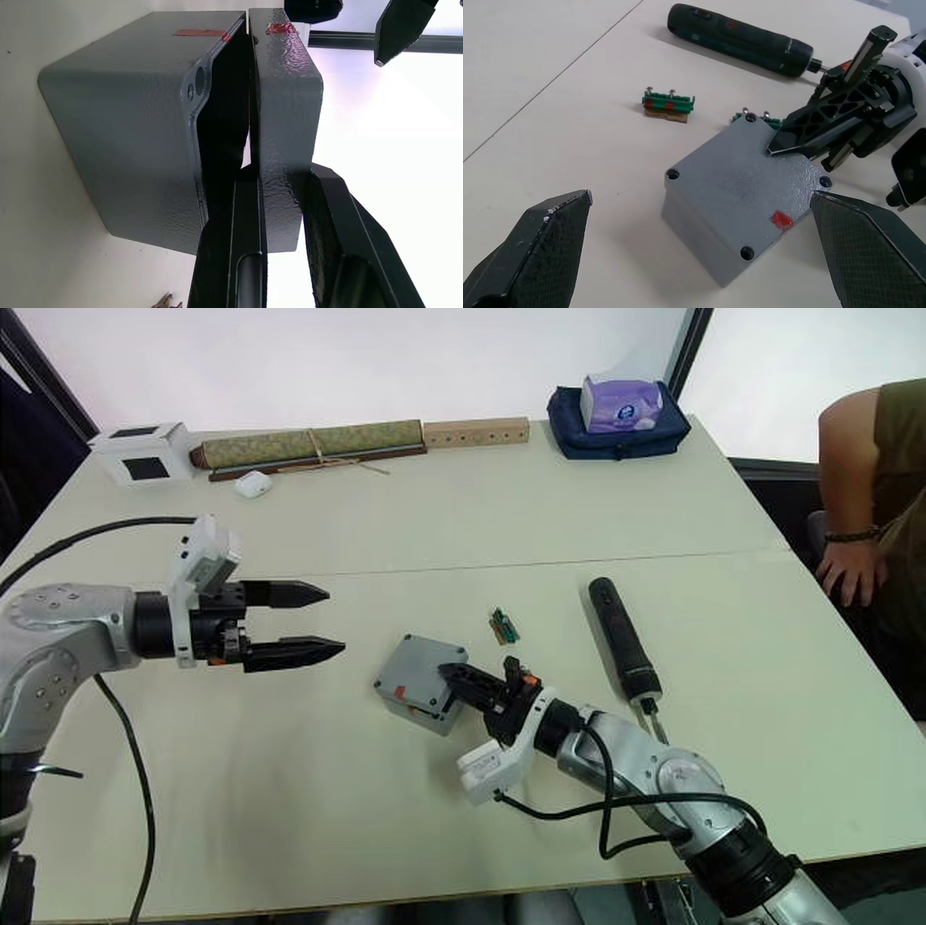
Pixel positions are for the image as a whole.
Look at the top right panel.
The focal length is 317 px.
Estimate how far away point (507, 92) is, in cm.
29.4
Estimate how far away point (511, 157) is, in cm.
24.9
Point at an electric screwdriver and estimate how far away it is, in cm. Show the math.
Pixel: (739, 40)
Edges: (668, 16), (809, 64)
Size in pixels = sqrt((809 - 668)^2 + (64 - 16)^2) = 149 px
True size: about 17.2 cm
Depth = focal length * true size / size in pixels = 317 * 17.2 / 149 = 36.6 cm
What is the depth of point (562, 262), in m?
0.08
